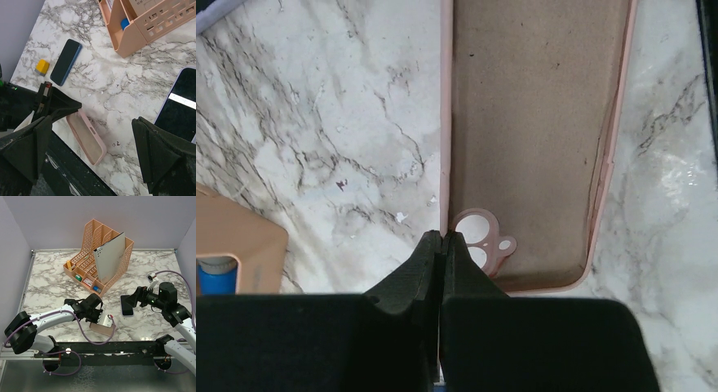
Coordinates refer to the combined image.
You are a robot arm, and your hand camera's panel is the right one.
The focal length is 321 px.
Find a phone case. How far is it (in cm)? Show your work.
Pixel: (530, 122)
Edges: (441, 147), (615, 147)
Size in the image = 615 − 441 = 174 px
Physical size ≈ 8.0 cm
Distance from the camera = focal length × physical size / size in the image = 321 × 8.0 / 174 = 14.8 cm
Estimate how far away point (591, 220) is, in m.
0.16
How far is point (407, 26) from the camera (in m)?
0.17
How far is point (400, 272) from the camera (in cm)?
9.5
